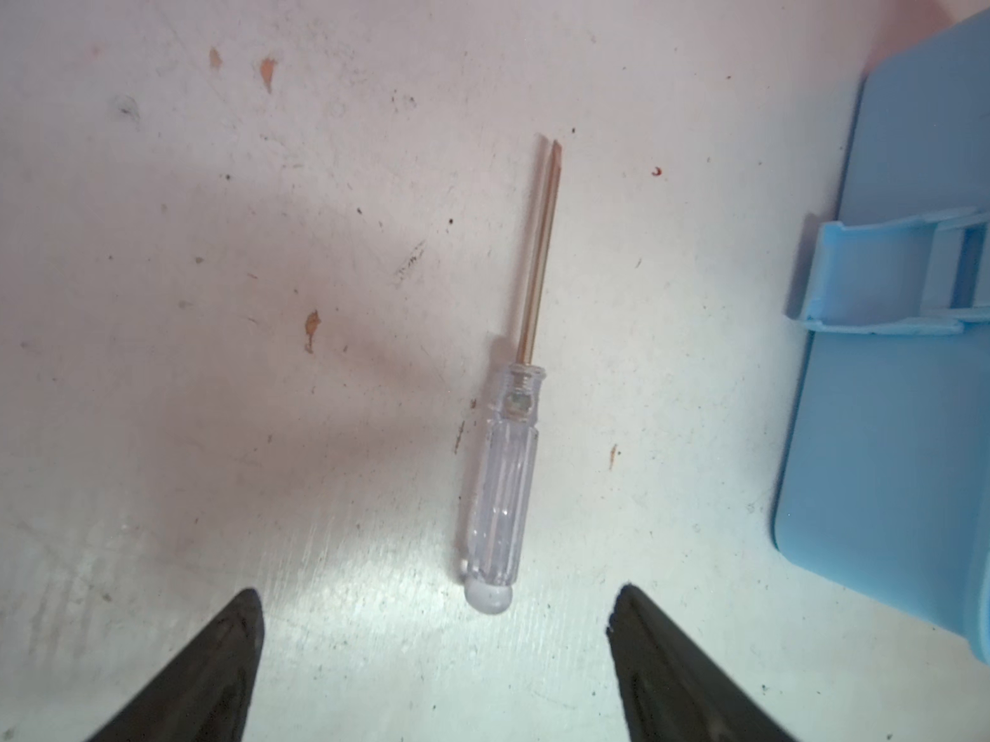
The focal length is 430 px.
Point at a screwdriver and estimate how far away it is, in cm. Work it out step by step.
Position in the image: (500, 503)
Endpoints: (482, 613), (556, 142)
Apparent size = √((556 − 482)² + (613 − 142)²) = 477 px
Real size ≈ 15.1 cm
Depth = focal length × real size / apparent size = 430 × 15.1 / 477 = 13.6 cm
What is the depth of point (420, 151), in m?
0.131
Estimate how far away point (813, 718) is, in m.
0.238
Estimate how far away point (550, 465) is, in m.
0.156
